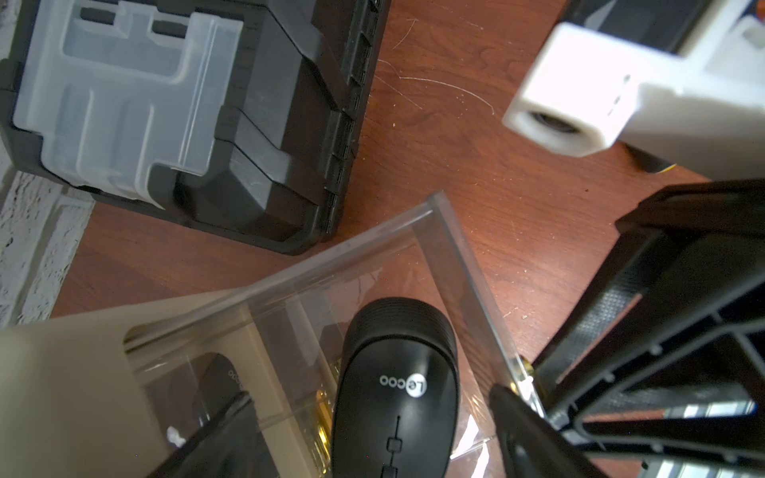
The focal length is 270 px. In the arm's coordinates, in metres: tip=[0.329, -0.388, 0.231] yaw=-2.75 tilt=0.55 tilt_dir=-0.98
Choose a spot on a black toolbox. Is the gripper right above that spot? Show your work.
Black toolbox: at (267, 196)
Going straight down, the gripper lands at: (399, 306)
Offset right in the image ~ -0.069 m
Offset up in the image ~ 0.082 m
Image right, in the arm's axes = (cos(yaw), sin(yaw)) = (cos(-2.75), sin(-2.75)) = (-0.924, -0.382)
Image up, in the arm's axes = (-sin(yaw), cos(yaw)) = (0.382, -0.924)
Move = offset right * image right + offset up * image up = -0.069 * (-0.924, -0.382) + 0.082 * (0.382, -0.924) = (0.095, -0.049) m
New position = tip + move = (0.329, -0.388) + (0.095, -0.049) = (0.424, -0.437) m
Length of the move = sqrt(0.095**2 + (-0.049)**2) = 0.107 m
Lined up (within 0.02 m)? 0.107 >= 0.02, so no
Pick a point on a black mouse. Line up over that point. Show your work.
Black mouse: at (418, 425)
Going straight down, the gripper lands at: (399, 306)
Offset right in the image ~ 0.015 m
Offset up in the image ~ -0.020 m
Image right, in the arm's axes = (cos(yaw), sin(yaw)) = (cos(-2.75), sin(-2.75)) = (-0.924, -0.382)
Image up, in the arm's axes = (-sin(yaw), cos(yaw)) = (0.382, -0.924)
Move = offset right * image right + offset up * image up = 0.015 * (-0.924, -0.382) + (-0.020) * (0.382, -0.924) = (-0.022, 0.013) m
New position = tip + move = (0.329, -0.388) + (-0.022, 0.013) = (0.307, -0.375) m
Length of the move = sqrt((-0.022)**2 + 0.013**2) = 0.026 m
Lined up to begin with (within 0.02 m)? 0.026 >= 0.02, so no
